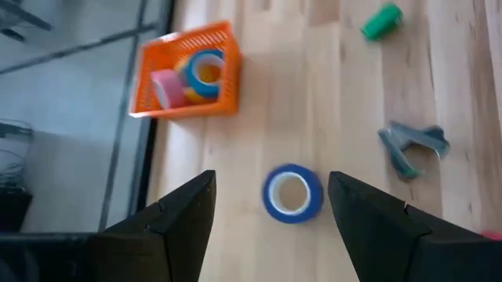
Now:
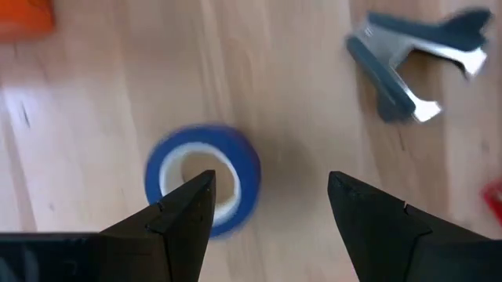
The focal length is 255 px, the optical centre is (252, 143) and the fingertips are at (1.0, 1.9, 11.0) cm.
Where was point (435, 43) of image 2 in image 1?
[421, 140]
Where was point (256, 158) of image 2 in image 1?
[321, 186]
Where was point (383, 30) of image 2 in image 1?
[396, 130]
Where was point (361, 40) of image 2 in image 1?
[385, 134]
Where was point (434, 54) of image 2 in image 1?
[422, 145]
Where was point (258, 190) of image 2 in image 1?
[322, 204]
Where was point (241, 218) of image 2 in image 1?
[307, 218]
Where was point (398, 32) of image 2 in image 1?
[404, 132]
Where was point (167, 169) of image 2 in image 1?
[274, 183]
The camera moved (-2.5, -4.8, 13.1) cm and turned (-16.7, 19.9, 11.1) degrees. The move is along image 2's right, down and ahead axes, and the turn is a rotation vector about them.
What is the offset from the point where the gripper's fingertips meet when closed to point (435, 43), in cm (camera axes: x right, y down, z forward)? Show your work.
Match in image 1: (421, 140)
Lens distortion: small
With the camera's turn undone = (421, 140) rotated by (16.7, -19.9, -11.1) degrees = (310, 47)
Disparity in x = 310 - 435 = -125 px
Pixels from centre = 310 - 252 = 58 px
Depth = (focal length · move right - pixels from centre · move ahead) / disparity = (255 · (-2.5) - 58 · 13.1) / (-125) = (-637.5 - 759.8) / (-125) = -1397.3 / (-125) = 11.2 cm
Right of the camera ≈ 8.2 cm
Down from the camera ≈ -4.5 cm
From the fingertips = (right, down, depth) - fingertips = (8.2, -4.5, 11.2) - (1.0, 1.9, 11.0) = (7.2, -6.4, 0.2) cm
Would the fingertips close on that exact spot? no
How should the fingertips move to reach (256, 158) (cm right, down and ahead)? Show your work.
Match in image 1: (321, 186)
Lens distortion: small
With the camera's turn undone = (321, 186) rotated by (16.7, -19.9, -11.1) degrees = (230, 106)
Disparity in y = 106 - 158 = -52 px
Pixels from centre = 106 - 143 = -37 px
Depth = (focal length · move down - pixels from centre · move ahead) / disparity = (255 · (-4.8) - (-37) · 13.1) / (-52) = (-1224 - (-484.7)) / (-52) = -739.3 / (-52) = 14.2 cm
Right of the camera = (x - centre x) · depth / focal length = (256 - 252) · 14.2 / 255 = 0.2 cm
Down from the camera = (y - centre y) · depth / focal length = (158 - 143) · 14.2 / 255 = 0.8 cm
From the fingertips = (right, down, depth) - fingertips = (0.2, 0.8, 14.2) - (1.0, 1.9, 11.0) = (-0.8, -1.1, 3.2) cm
Would the fingertips close on that exact spot? no
